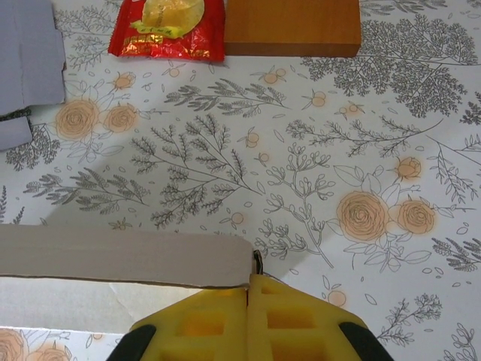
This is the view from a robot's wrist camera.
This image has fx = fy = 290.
Scanning the image from left to right, is the wooden block at [291, 26] passed before the red packet at [168, 28]?
Answer: no
To line the wooden block at [291, 26] up vertically with the red packet at [168, 28] in the picture, must the wooden block at [291, 26] slide to the left?
Answer: yes
